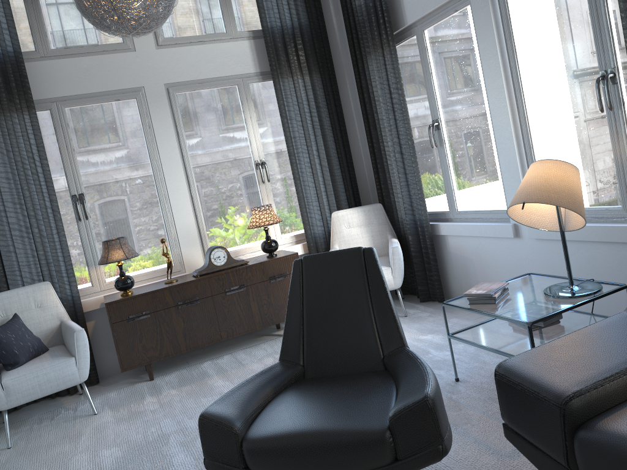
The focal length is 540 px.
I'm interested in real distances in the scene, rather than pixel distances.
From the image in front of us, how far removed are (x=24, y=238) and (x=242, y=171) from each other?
166cm

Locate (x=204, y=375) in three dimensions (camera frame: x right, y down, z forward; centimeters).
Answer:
(-73, 108, 362)

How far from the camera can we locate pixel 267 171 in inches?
176

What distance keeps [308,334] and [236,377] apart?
135 cm

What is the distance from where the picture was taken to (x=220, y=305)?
3.87 m

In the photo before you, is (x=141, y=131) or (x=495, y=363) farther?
(x=141, y=131)

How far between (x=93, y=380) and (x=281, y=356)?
2.23 m

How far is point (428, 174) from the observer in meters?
4.21

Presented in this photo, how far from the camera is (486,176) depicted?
143 inches

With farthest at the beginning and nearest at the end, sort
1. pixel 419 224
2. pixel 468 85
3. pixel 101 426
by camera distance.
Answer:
pixel 419 224
pixel 468 85
pixel 101 426

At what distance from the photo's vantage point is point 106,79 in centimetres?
407

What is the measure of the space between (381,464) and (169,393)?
2079mm

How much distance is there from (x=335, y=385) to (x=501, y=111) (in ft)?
6.73

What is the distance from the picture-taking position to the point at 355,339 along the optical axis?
2.23m

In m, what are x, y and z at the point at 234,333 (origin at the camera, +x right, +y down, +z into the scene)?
(-0.57, 0.87, 3.91)

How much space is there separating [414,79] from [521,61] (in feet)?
3.52

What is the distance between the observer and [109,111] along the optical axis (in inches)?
161

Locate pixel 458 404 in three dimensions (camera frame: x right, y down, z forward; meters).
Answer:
(0.66, 0.87, 2.47)

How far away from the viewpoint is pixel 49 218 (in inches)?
150

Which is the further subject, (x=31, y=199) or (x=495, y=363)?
(x=31, y=199)

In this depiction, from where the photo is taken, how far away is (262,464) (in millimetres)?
1764

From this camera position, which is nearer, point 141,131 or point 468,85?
point 468,85

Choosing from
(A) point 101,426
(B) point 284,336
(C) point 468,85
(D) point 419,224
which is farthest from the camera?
(D) point 419,224
